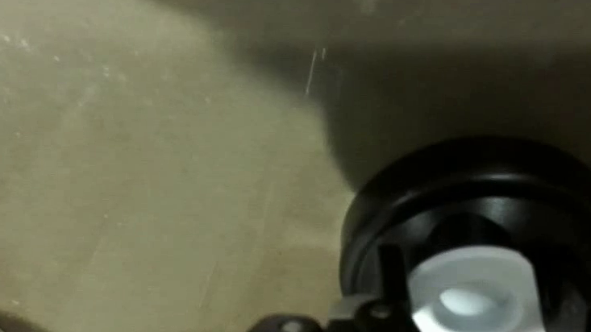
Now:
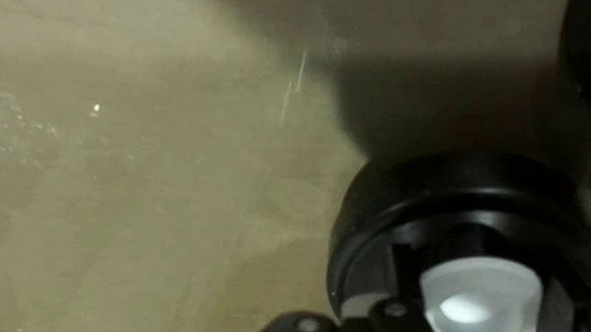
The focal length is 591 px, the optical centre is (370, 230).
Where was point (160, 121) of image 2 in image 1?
[151, 25]
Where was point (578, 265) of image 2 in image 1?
moved
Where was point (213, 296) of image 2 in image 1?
[230, 255]
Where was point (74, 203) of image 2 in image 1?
[58, 141]
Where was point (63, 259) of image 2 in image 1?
[53, 215]
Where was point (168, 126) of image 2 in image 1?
[161, 31]
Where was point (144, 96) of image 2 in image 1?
out of view
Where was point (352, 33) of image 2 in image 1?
out of view
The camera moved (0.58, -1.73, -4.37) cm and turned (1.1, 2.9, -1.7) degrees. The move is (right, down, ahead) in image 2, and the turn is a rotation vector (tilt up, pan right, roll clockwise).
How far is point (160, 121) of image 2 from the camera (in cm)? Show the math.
In image 1: (151, 25)
Lens distortion: small
With the camera's turn undone = (151, 25) rotated by (-1.1, -2.9, 1.7) degrees = (124, 27)
Disparity in y = 27 - 121 = -94 px
Pixels from centre = 27 - 230 = -203 px
Depth = (focal length * move down - pixels from centre * move ahead) / disparity = (591 * (-1.73) - (-203) * (-4.37)) / (-94) = (-1022.43 - 887.11) / (-94) = -1909.54 / (-94) = 20.3 cm
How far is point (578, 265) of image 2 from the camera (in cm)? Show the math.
In image 1: it moved, so can't triangulate
Depth: about 17.4 cm
